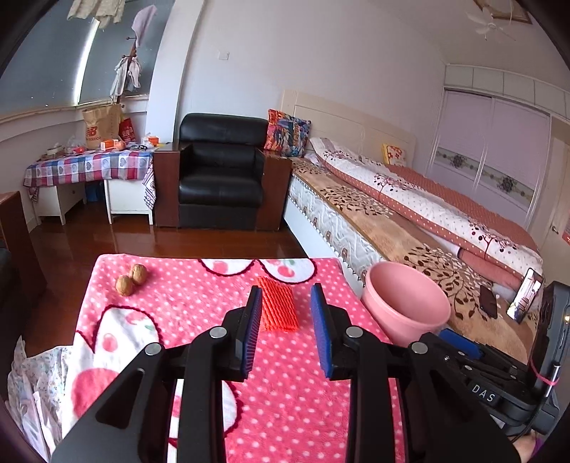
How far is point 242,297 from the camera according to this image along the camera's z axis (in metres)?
0.366

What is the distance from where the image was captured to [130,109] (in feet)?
4.552

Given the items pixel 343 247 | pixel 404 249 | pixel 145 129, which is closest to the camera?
pixel 404 249

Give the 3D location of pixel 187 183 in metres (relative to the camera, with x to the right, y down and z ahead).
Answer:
(-0.618, -0.320, 1.263)

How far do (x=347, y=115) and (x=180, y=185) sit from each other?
1.684 m

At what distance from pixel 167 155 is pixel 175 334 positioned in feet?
3.958

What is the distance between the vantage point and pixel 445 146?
2.321m

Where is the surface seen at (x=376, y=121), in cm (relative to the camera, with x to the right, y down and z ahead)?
(98.8, -123.0, 201.5)

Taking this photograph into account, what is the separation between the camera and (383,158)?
2189 mm

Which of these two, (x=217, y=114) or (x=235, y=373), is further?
(x=217, y=114)

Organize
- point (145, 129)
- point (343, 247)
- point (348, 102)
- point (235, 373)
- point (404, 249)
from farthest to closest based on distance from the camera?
point (348, 102) → point (145, 129) → point (343, 247) → point (404, 249) → point (235, 373)

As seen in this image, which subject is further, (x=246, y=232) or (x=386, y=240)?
(x=246, y=232)

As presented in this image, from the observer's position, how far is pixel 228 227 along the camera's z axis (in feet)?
4.862

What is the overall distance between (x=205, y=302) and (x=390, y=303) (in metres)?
0.470

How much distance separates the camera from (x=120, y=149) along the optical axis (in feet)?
3.693

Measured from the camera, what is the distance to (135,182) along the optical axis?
1.175 metres

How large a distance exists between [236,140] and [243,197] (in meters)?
0.617

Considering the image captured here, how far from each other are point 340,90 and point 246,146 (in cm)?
114.4

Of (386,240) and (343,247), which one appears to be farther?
(343,247)

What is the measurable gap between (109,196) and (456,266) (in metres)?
1.957

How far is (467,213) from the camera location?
3.770 ft

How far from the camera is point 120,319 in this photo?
247 mm

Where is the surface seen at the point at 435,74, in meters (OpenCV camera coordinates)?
(2.158, -2.304, 1.940)
